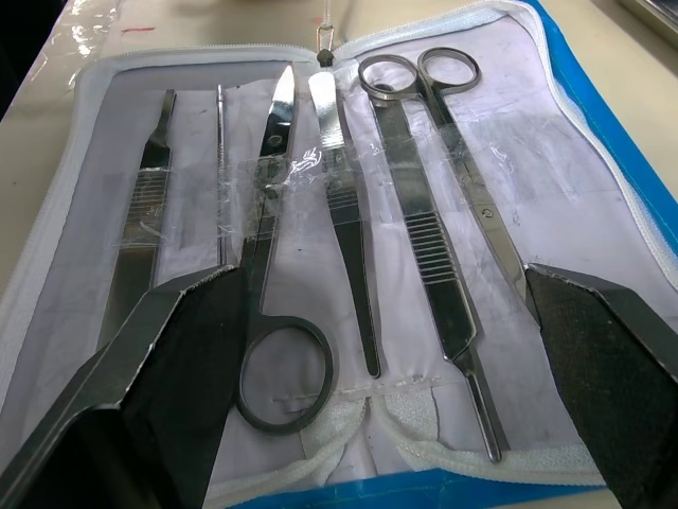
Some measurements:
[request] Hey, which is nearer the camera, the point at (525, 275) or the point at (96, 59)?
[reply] The point at (525, 275) sits closer.
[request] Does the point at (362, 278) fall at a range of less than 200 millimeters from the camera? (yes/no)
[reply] Yes
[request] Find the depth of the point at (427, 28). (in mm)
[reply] About 160 millimeters.
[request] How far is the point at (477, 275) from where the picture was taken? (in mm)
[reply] It's 101 millimeters away.
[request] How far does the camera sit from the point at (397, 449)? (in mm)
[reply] It's roughly 82 millimeters from the lens.
